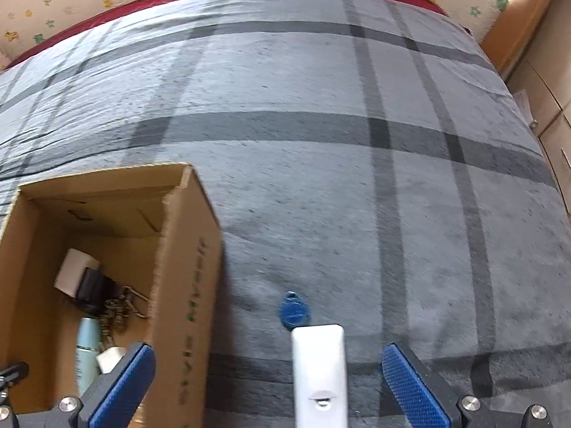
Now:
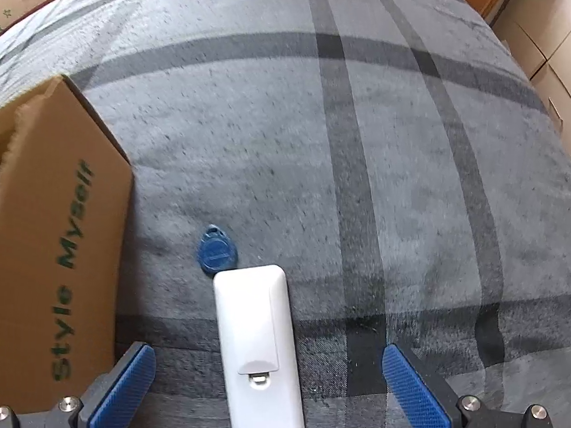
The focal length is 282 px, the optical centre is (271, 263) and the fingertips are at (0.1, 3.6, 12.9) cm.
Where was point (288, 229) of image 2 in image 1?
[346, 298]
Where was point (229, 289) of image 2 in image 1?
[304, 340]
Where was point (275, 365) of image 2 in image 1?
[335, 394]
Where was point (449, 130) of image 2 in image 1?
[467, 216]
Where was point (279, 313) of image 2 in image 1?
[338, 358]
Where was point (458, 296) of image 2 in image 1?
[460, 349]
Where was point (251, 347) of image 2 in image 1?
[319, 381]
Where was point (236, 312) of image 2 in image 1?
[309, 356]
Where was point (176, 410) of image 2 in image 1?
[255, 426]
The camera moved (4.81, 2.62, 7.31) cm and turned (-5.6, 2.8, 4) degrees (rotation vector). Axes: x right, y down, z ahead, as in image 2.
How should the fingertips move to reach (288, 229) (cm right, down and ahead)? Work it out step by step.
Match in image 1: (346, 298)
Lens distortion: too large to triangulate
Depth by eye: about 19.0 cm
Right of the camera = (x - centre x) * depth / focal length = (288 - 271) * 19.0 / 282 = 1.1 cm
Down from the camera = (y - centre y) * depth / focal length = (229 - 263) * 19.0 / 282 = -2.3 cm
Offset = (right, down, depth) - fingertips = (1.1, -2.3, 19.0) - (0.1, 3.6, 12.9) = (1.0, -5.9, 6.1) cm
Would closing now pinch that exact spot? no
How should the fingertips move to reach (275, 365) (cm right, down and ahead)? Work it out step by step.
Match in image 1: (335, 394)
Lens distortion: too large to triangulate
Depth by eye: about 15.9 cm
Right of the camera: about 0.2 cm
Down from the camera: about 6.1 cm
Offset = (right, down, depth) - fingertips = (0.2, 6.1, 15.9) - (0.1, 3.6, 12.9) = (0.1, 2.5, 3.0) cm
Would closing now pinch that exact spot? no
